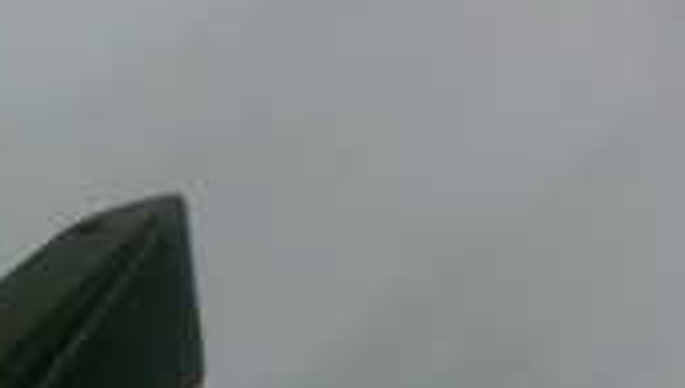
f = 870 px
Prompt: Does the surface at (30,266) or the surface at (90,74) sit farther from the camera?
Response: surface at (90,74)

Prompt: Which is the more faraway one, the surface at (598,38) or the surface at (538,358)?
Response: surface at (598,38)

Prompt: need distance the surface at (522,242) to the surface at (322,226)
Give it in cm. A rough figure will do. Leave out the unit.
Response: 4

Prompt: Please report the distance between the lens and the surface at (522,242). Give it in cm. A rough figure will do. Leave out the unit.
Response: 18

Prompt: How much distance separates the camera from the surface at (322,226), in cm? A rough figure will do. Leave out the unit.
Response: 19

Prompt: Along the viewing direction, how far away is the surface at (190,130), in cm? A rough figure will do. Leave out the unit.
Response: 20

